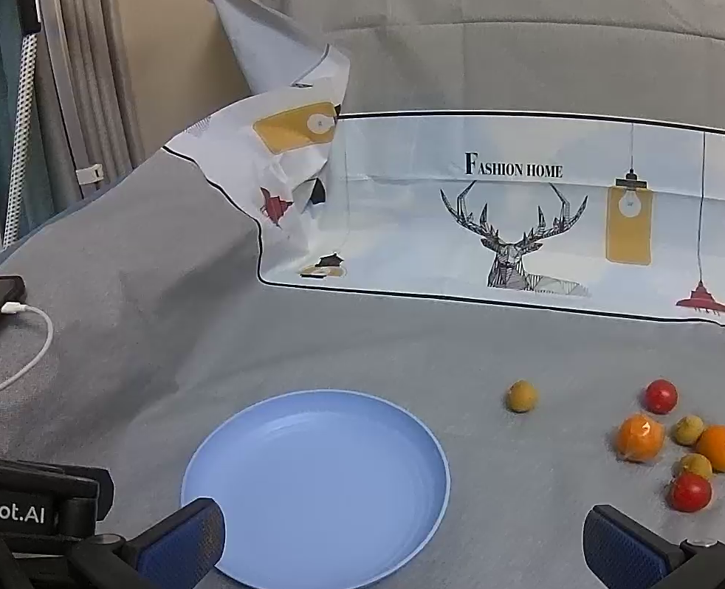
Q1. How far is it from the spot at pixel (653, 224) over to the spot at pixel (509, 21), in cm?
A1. 32.0 centimetres

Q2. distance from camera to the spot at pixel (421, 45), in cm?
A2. 67.7 centimetres

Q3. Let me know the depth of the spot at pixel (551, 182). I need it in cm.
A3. 67.9 centimetres

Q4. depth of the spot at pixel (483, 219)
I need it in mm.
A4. 723 millimetres

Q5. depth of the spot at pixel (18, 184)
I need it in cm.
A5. 73.2 centimetres

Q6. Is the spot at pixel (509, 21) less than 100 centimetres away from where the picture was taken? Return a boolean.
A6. True

